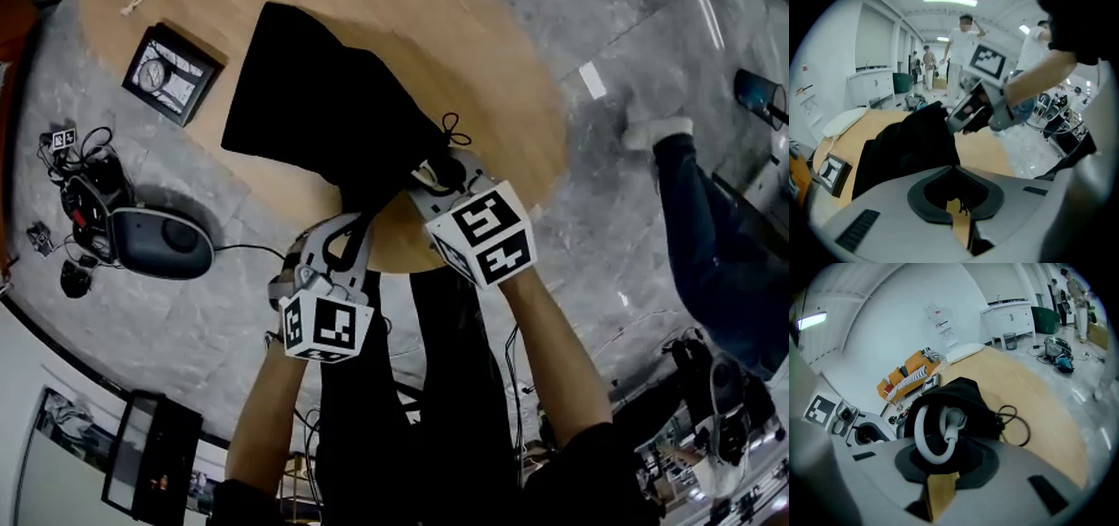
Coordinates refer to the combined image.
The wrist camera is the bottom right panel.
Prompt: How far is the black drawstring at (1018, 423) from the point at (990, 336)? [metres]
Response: 1.958 m

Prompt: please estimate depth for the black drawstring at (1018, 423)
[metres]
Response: 0.136 m

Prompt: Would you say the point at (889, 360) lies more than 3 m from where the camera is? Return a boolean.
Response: false

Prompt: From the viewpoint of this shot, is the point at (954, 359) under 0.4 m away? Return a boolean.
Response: false

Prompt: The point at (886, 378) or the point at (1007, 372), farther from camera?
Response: the point at (886, 378)

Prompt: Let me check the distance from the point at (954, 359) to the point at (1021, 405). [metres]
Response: 0.474 m

